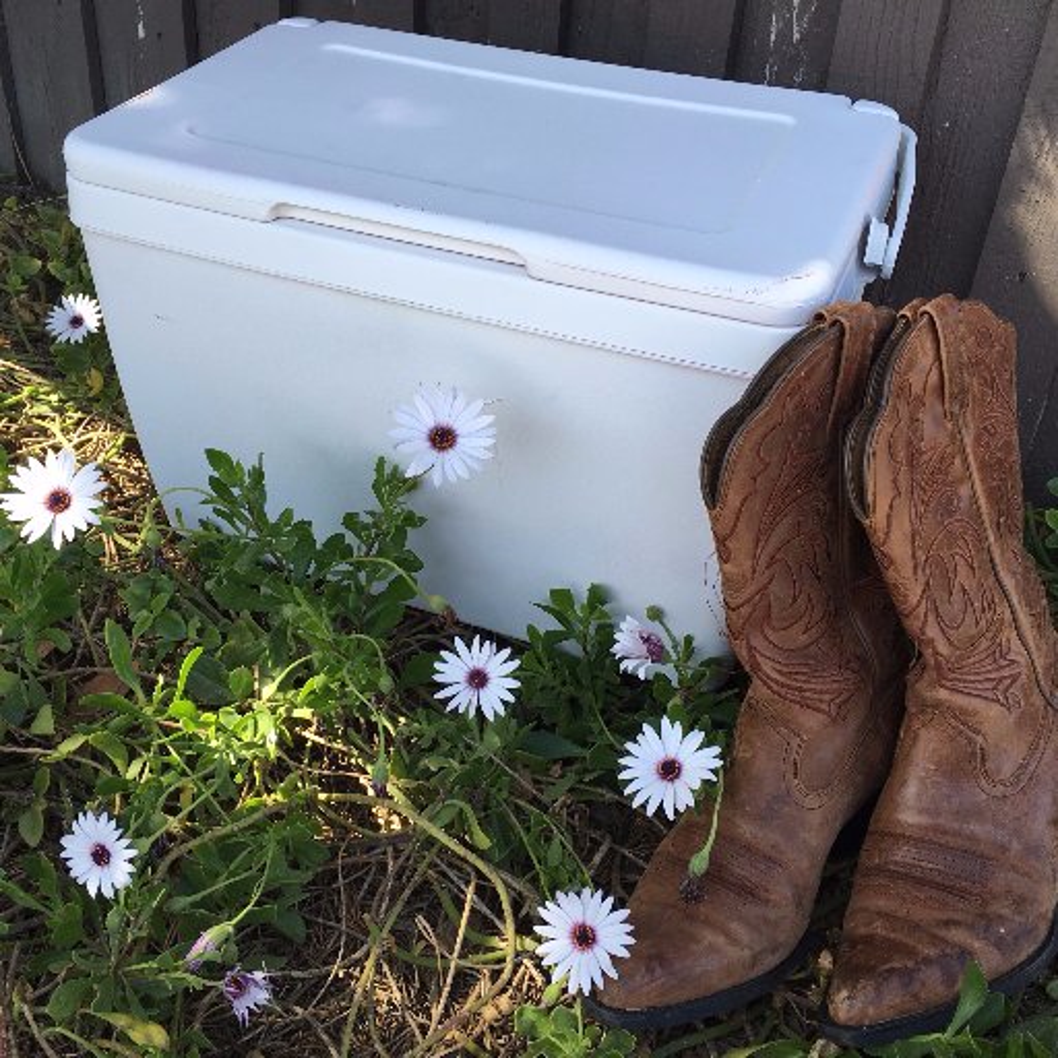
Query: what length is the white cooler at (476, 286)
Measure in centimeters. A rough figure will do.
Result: Somewhere around 54 cm.
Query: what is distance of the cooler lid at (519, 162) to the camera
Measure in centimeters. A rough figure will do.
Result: I'd say 145 cm.
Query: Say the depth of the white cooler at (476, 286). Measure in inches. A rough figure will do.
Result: It's roughly 55 in from the lens.
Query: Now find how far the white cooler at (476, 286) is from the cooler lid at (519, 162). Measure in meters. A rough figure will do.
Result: That's roughly 0.11 m.
